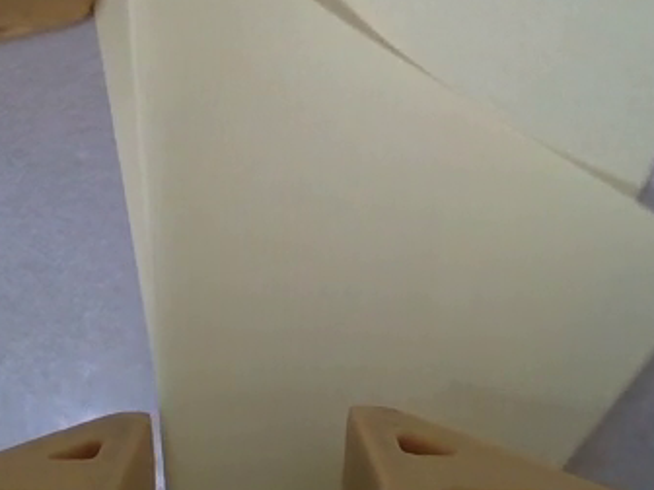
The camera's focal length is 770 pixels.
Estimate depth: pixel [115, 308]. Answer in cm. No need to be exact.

approx. 12 cm

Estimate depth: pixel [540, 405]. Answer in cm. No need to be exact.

approx. 10 cm

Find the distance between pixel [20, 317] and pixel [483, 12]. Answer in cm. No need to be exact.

approx. 9 cm

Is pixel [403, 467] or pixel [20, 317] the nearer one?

pixel [403, 467]

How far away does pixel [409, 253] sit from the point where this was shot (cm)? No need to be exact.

approx. 10 cm

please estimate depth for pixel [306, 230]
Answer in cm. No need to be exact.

approx. 11 cm

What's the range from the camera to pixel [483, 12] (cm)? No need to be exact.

approx. 10 cm

